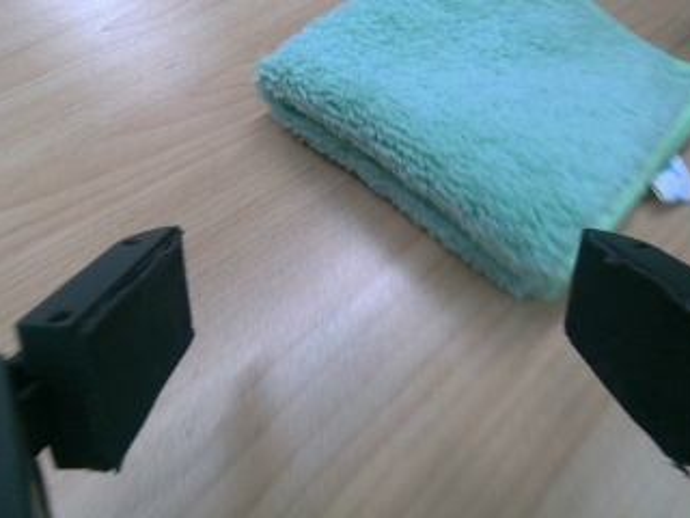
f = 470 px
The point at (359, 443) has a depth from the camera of 5.1 in.
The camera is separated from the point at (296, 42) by 6.6 in.
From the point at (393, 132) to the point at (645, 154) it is 3.2 in.
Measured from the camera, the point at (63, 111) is 7.0 in away.
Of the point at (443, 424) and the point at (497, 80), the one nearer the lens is the point at (443, 424).
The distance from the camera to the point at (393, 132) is 5.8 in.
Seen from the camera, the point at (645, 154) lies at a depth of 5.8 in.
